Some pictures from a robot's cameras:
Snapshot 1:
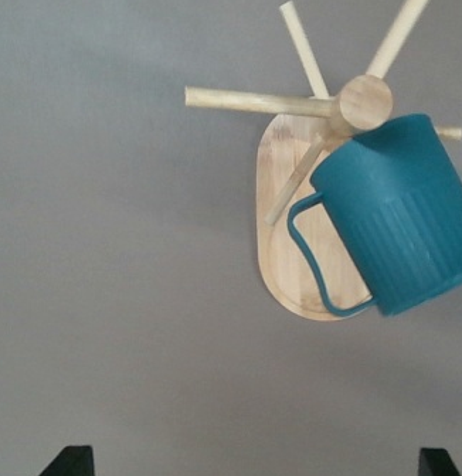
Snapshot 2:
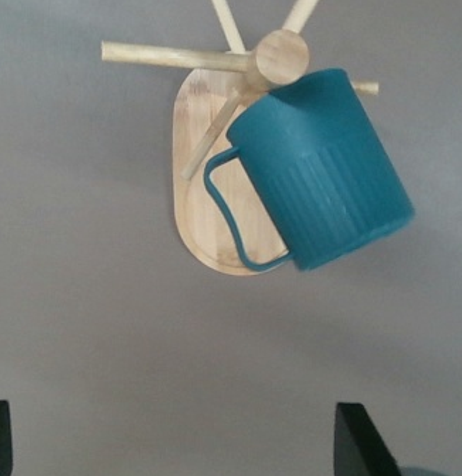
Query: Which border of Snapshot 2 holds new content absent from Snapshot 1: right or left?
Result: right
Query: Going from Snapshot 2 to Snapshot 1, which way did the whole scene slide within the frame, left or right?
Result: right
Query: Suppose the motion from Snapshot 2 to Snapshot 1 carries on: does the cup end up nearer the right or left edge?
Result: right
